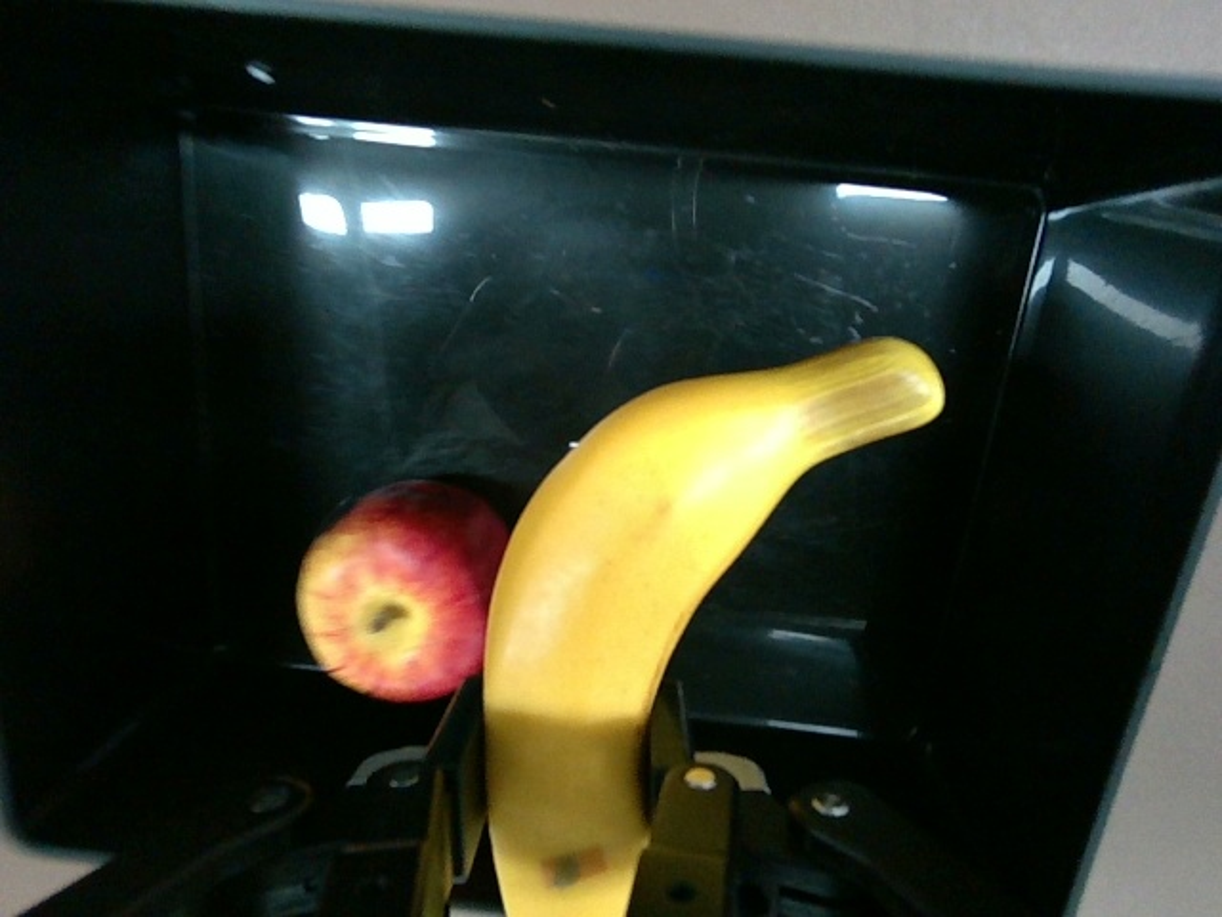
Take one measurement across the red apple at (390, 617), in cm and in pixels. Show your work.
Physical span ≈ 7.5 cm
Opposite edges: (374, 698), (419, 481)
Apparent span = √((419 − 374)² + (698 − 481)²) = 222 px
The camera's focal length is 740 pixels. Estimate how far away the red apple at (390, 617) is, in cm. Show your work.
Depth = focal length × physical span / apparent span = 740 × 7.5 / 222 = 25.0 cm
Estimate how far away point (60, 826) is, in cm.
23.3
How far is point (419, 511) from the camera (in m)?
0.25
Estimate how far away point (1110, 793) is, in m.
0.20
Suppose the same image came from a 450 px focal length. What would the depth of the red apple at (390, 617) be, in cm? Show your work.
Depth = focal length × physical span / apparent span = 450 × 7.5 / 222 = 15.2 cm
